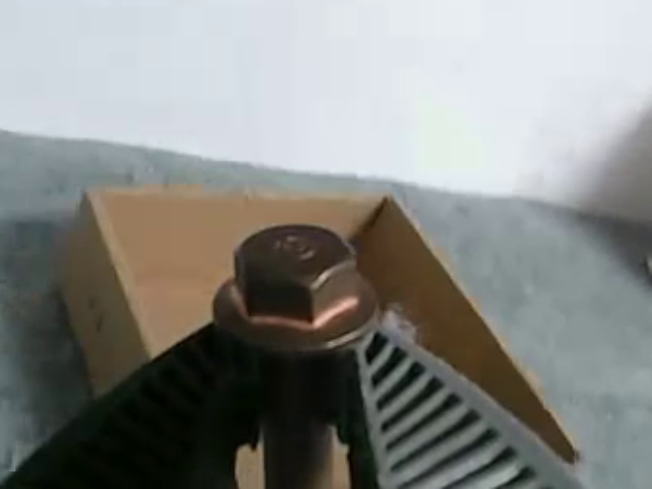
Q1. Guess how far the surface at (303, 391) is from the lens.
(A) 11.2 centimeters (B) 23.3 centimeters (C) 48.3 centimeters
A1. (A) 11.2 centimeters

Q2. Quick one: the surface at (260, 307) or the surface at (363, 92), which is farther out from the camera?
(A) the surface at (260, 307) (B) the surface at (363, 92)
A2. (B) the surface at (363, 92)

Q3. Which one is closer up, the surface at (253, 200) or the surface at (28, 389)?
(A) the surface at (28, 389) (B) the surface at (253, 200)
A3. (A) the surface at (28, 389)

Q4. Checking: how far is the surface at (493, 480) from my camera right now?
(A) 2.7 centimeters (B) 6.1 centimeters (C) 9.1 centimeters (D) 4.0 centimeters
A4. (C) 9.1 centimeters

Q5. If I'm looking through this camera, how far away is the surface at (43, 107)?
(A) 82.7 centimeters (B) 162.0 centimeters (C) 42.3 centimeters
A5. (C) 42.3 centimeters

